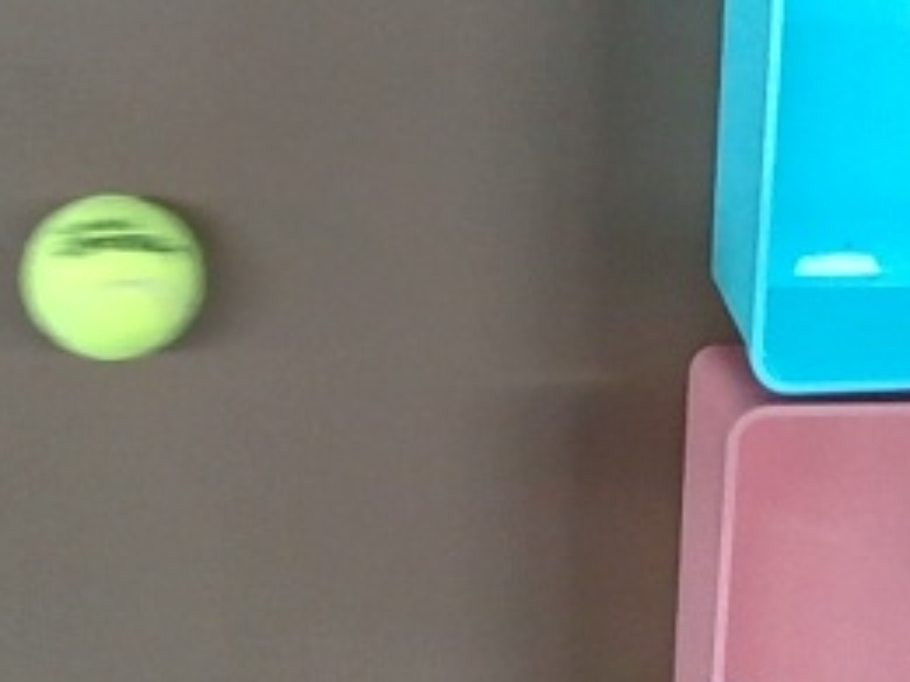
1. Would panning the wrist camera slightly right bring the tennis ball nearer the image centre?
no
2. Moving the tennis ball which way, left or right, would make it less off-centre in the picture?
right
